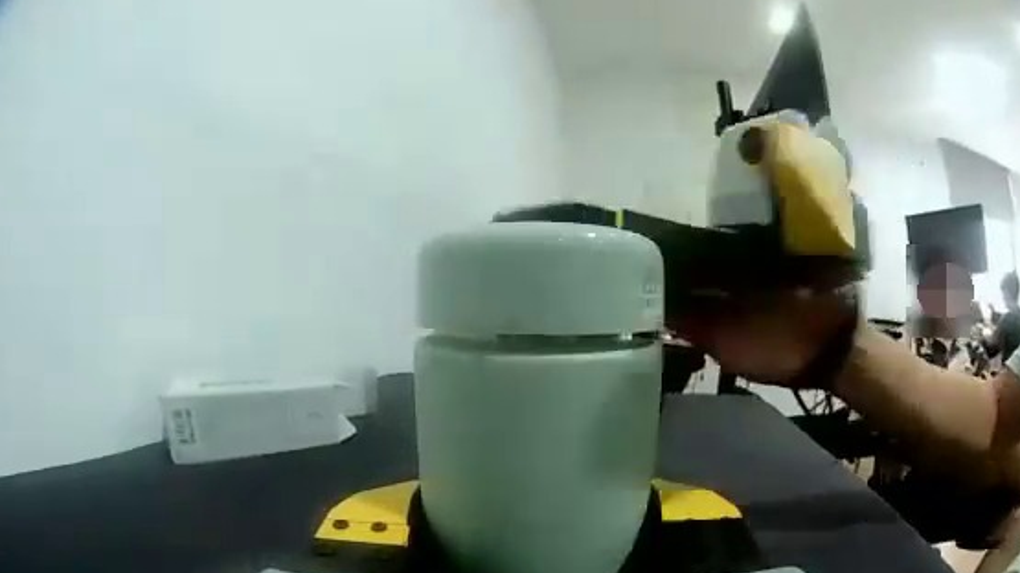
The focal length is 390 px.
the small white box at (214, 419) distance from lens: 253 millimeters.
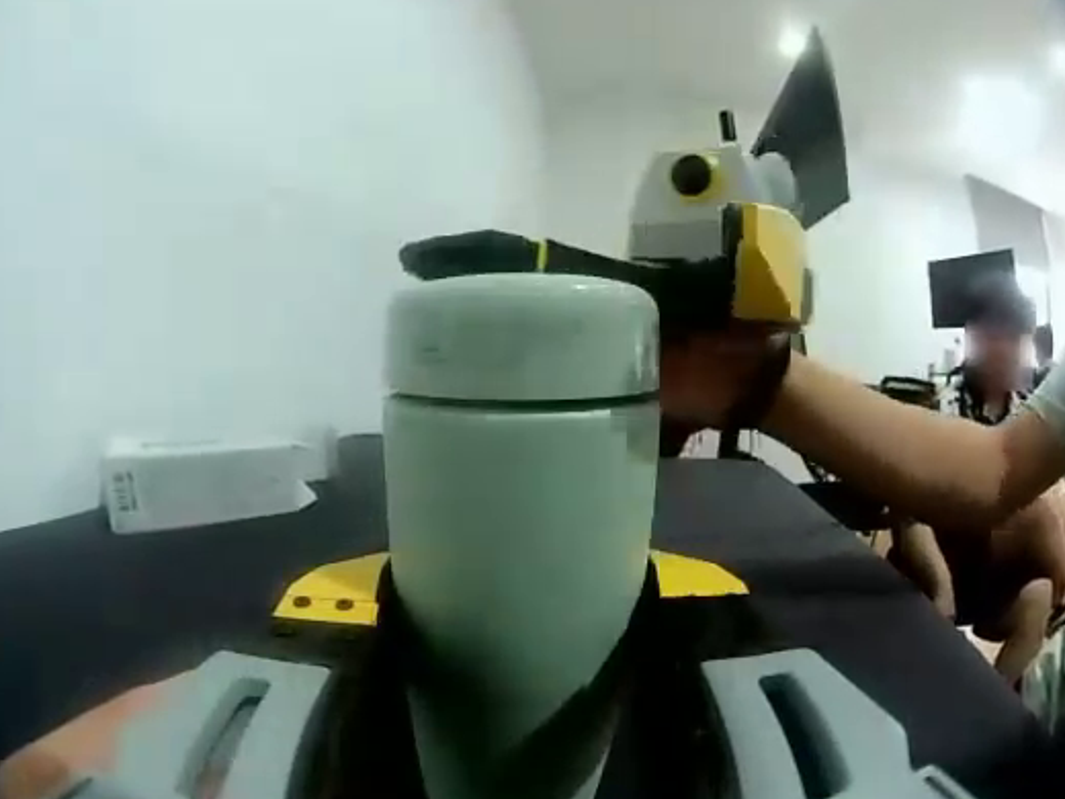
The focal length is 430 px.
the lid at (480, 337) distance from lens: 69 millimeters.
